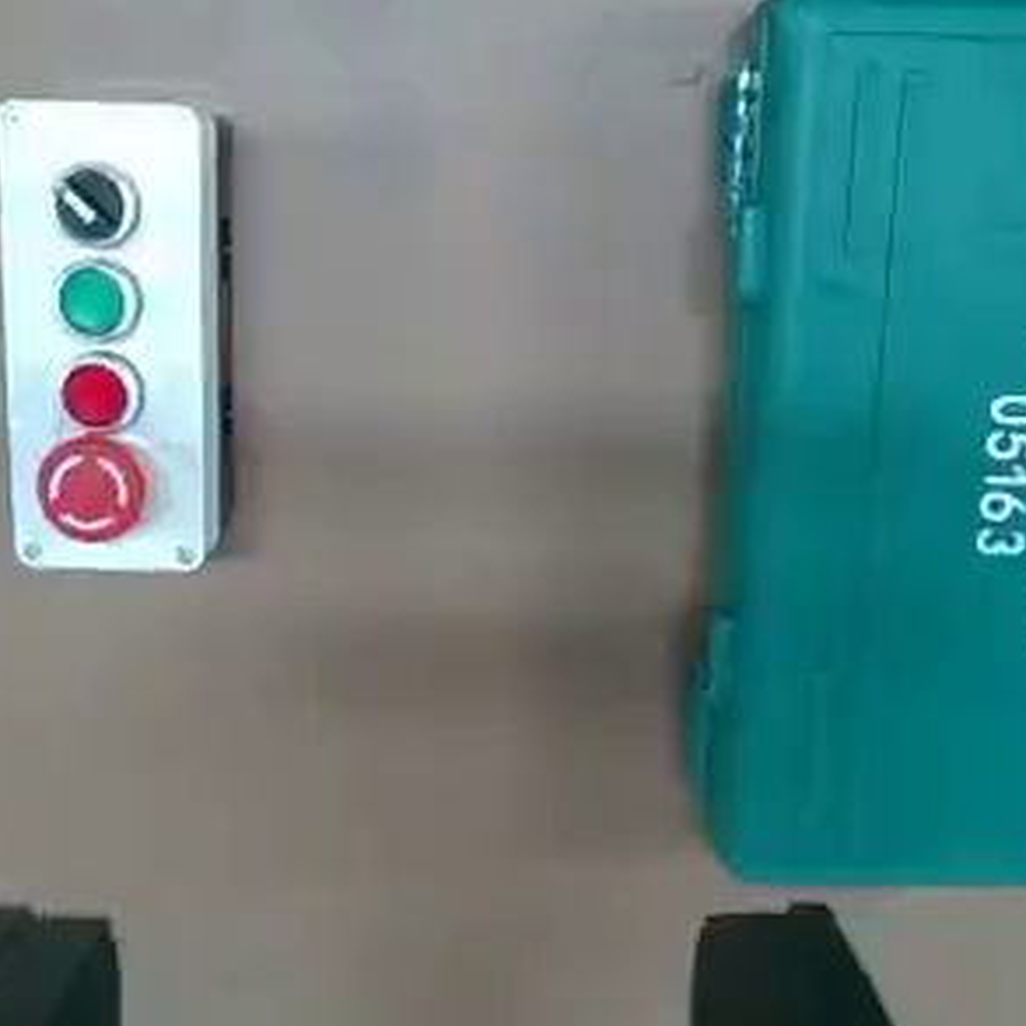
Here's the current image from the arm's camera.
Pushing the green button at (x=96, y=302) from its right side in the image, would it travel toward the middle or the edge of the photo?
The edge
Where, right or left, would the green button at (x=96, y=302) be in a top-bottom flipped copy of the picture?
Left
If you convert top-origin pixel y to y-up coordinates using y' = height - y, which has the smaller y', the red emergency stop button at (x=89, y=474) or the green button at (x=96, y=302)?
The red emergency stop button
